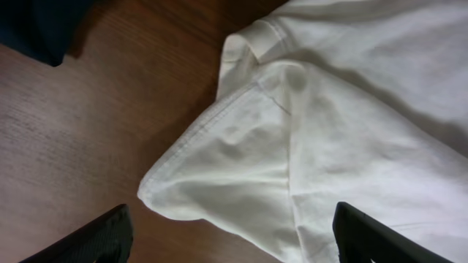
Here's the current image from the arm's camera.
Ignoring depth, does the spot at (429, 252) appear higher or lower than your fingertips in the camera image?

lower

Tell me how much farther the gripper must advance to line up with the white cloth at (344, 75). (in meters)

0.09 meters

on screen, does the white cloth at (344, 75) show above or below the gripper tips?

above

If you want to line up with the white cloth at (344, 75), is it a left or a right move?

right

